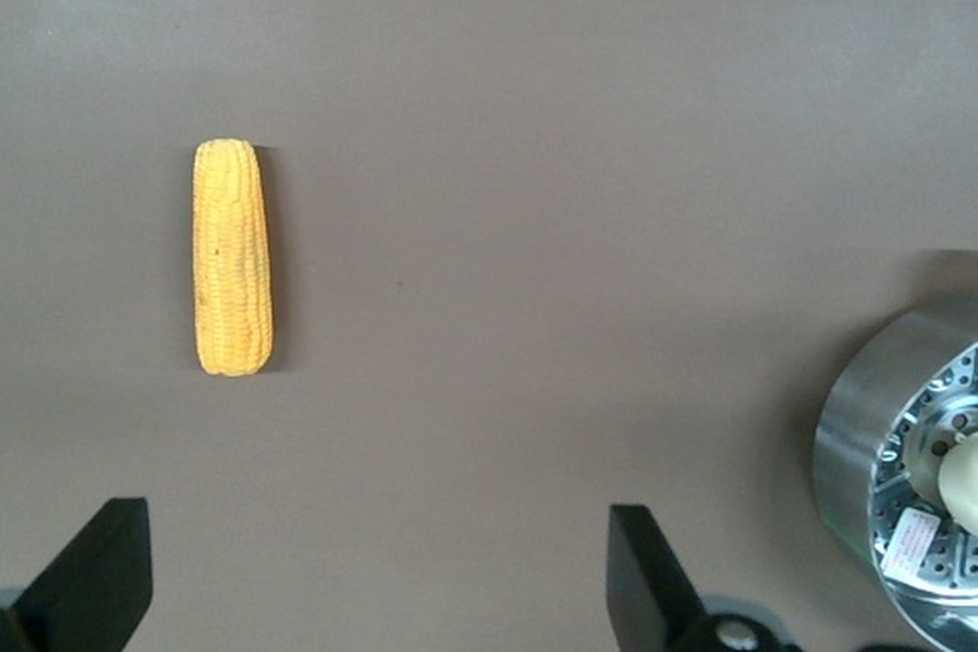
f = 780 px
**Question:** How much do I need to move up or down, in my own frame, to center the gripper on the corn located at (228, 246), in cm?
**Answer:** 1.6 cm up.

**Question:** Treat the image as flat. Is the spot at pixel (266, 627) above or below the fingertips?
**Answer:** Below.

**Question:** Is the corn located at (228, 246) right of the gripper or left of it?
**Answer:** Left.

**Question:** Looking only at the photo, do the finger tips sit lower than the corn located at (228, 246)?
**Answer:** Yes.

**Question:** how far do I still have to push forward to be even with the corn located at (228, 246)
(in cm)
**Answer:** ~33.5 cm.

